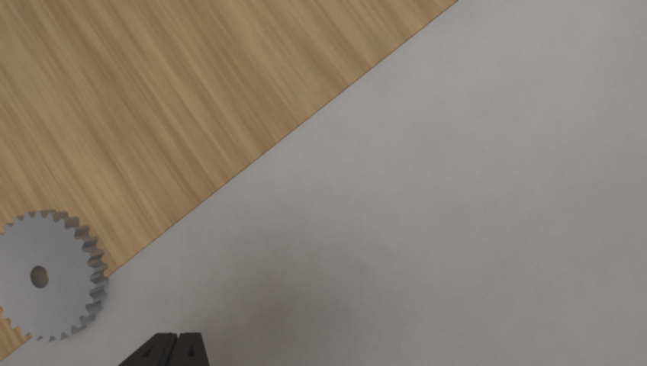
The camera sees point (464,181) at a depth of 14.0 cm.
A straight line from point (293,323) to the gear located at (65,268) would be 9.6 cm long.
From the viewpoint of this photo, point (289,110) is 15.2 cm away.
